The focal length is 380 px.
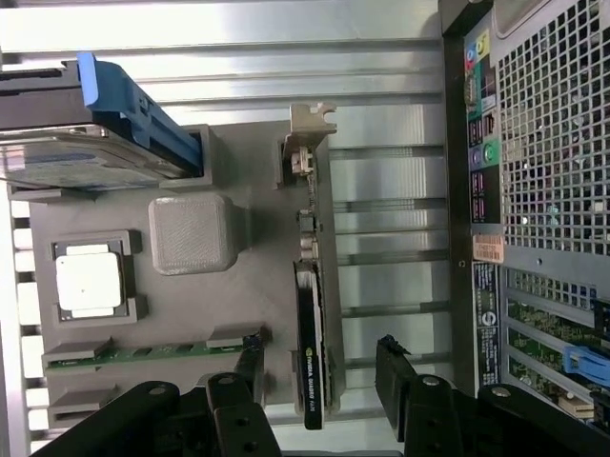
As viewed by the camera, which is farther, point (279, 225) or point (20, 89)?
point (279, 225)

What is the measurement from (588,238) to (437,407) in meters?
0.12

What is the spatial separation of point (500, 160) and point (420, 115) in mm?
76

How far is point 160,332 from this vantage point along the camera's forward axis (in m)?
0.27

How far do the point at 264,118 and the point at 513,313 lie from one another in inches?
9.01

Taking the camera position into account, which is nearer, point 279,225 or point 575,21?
point 575,21

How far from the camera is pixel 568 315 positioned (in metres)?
0.18

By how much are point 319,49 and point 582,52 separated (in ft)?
0.56

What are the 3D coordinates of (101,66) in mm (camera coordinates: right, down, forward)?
(-62, -51, 114)

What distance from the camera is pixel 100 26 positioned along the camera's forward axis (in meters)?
0.27

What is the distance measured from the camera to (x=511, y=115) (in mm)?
216

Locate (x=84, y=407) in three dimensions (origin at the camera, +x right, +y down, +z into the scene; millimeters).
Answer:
(-147, 117, 248)

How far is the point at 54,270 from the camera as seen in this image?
0.27 m

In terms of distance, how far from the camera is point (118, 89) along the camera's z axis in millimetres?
120

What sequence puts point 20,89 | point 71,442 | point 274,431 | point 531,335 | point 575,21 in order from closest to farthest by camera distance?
1. point 71,442
2. point 20,89
3. point 575,21
4. point 531,335
5. point 274,431

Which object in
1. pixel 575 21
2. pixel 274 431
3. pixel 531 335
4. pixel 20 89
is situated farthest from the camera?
pixel 274 431

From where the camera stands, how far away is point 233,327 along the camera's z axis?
0.28 meters

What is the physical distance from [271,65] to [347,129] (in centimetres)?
7.4

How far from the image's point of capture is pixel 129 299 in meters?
0.26

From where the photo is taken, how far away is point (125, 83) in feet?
0.41

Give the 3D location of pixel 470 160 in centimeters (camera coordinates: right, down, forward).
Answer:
(11.6, -5.1, 26.2)

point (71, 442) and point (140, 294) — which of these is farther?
point (140, 294)

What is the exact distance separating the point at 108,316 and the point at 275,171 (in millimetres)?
155
